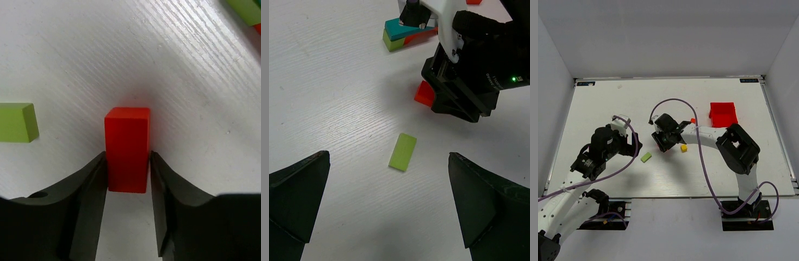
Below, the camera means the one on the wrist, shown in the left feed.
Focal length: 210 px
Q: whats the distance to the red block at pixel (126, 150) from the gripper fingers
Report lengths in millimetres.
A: 26 mm.
